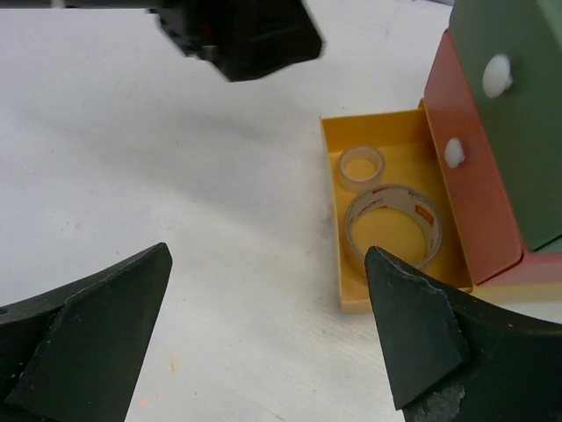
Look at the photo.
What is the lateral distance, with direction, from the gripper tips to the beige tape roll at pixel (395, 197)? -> right: 0.116m
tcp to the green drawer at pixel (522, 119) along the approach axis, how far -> 0.069m
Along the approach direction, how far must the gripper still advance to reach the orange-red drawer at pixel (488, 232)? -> 0.050m
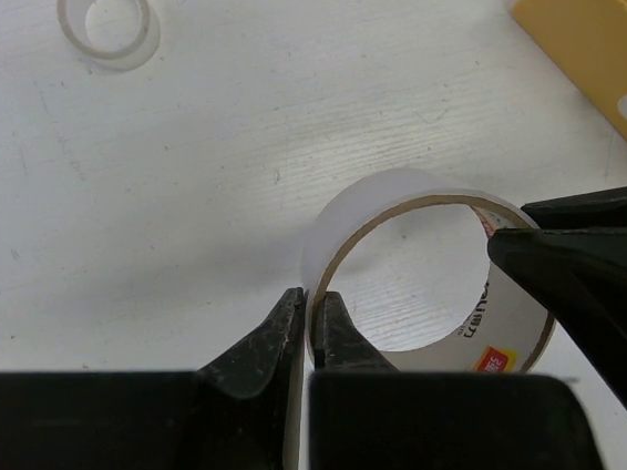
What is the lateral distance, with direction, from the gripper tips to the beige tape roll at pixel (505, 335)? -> right: 0.068m
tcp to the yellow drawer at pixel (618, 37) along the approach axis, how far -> 0.149m
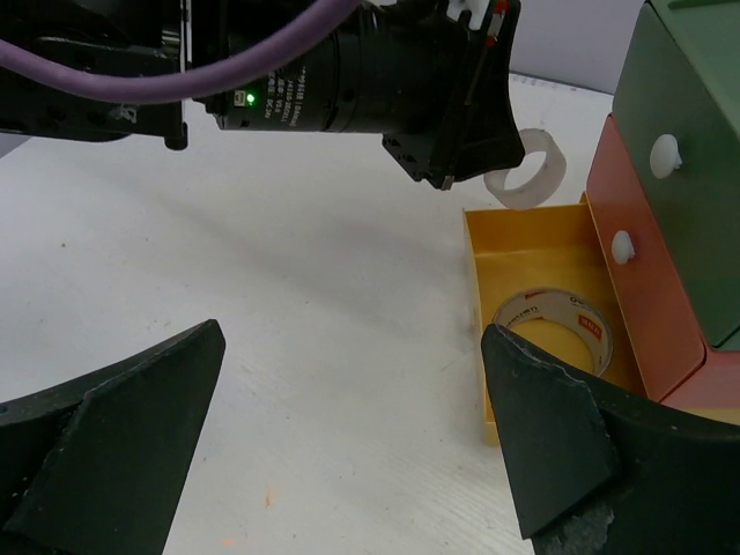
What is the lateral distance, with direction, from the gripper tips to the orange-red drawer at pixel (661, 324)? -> right: 0.165m
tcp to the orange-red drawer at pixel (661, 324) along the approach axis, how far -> 0.057m
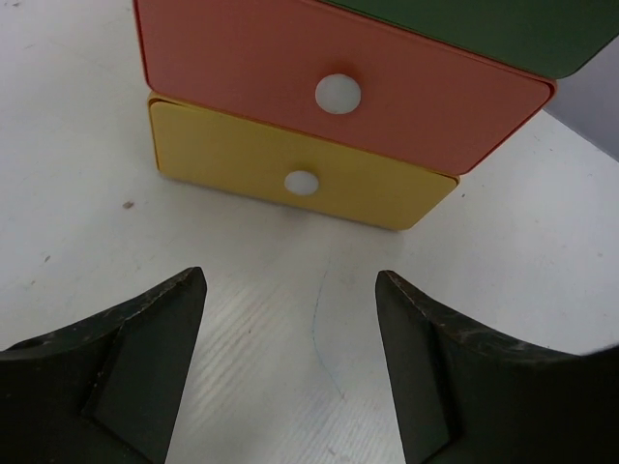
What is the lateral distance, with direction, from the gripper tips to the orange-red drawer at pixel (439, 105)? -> right: 0.070m
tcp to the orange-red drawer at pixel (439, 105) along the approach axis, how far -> 0.080m
